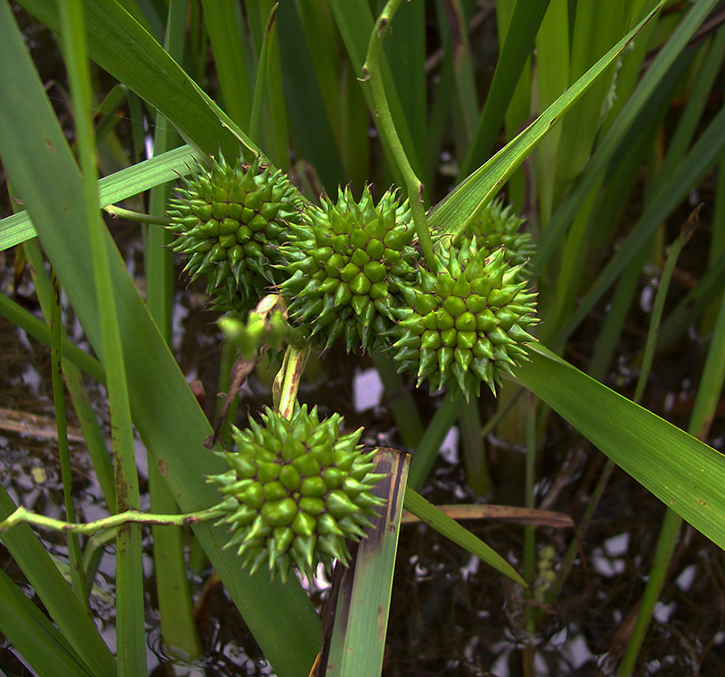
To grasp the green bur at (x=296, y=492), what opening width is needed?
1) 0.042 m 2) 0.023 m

2

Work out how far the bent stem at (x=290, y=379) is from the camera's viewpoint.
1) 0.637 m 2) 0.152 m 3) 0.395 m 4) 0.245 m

2

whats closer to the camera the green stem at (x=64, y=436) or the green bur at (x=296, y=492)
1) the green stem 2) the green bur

2

